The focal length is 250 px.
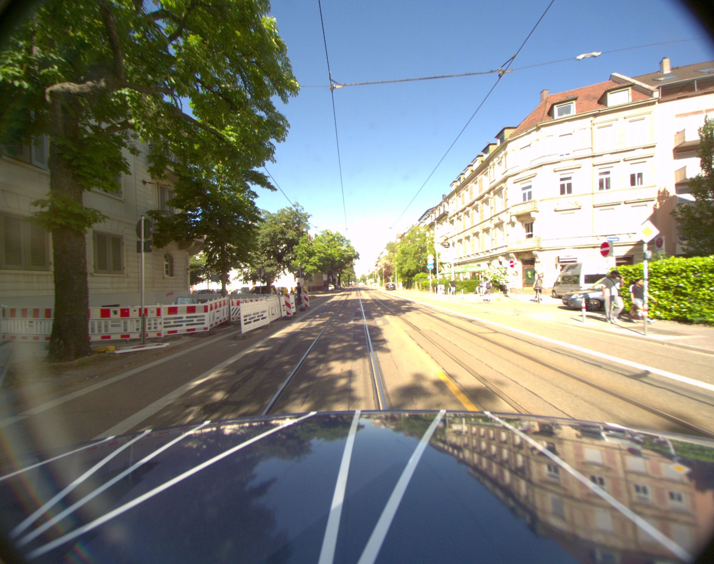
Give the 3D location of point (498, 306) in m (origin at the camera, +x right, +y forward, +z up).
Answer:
(9.96, 17.86, -1.51)

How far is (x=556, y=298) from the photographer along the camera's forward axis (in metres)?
20.1

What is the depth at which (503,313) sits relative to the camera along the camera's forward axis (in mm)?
13360

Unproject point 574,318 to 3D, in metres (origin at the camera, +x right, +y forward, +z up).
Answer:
(9.50, 11.05, -1.48)

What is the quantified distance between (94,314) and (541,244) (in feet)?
94.6

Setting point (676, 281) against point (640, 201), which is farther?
point (640, 201)

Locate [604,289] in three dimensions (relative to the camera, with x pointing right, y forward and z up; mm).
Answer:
(8126, 8269, -154)

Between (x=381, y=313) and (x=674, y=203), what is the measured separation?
84.6 ft

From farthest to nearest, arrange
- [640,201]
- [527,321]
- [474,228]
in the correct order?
[474,228] > [640,201] > [527,321]

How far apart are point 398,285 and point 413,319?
169ft

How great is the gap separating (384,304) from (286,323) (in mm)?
9319

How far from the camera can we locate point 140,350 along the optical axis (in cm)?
667

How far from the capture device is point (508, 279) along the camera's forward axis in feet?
80.3

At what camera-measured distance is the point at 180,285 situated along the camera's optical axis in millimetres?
14809

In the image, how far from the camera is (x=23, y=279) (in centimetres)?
764

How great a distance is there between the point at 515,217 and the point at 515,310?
46.3 feet

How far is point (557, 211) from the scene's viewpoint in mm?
22254

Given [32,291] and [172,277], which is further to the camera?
[172,277]

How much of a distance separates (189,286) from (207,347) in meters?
12.0

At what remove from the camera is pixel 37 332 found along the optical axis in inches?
262

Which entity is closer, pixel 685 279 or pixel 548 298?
pixel 685 279

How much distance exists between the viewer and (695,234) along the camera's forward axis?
52.8 feet

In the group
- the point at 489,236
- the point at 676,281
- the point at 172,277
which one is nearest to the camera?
the point at 676,281
